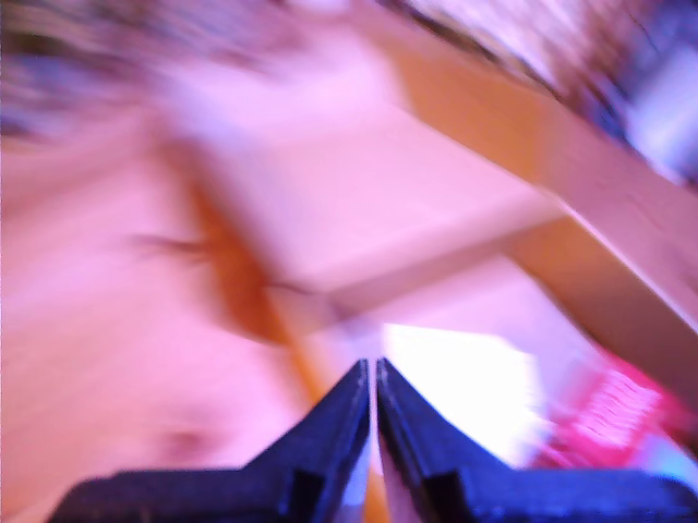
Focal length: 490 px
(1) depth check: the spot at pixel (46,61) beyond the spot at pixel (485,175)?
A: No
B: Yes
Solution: B: Yes
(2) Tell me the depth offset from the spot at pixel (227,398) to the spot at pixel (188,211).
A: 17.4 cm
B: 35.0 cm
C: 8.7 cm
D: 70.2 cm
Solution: C: 8.7 cm
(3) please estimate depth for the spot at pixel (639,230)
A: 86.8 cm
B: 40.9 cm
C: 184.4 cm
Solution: B: 40.9 cm
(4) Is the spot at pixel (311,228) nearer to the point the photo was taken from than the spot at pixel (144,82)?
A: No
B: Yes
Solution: B: Yes
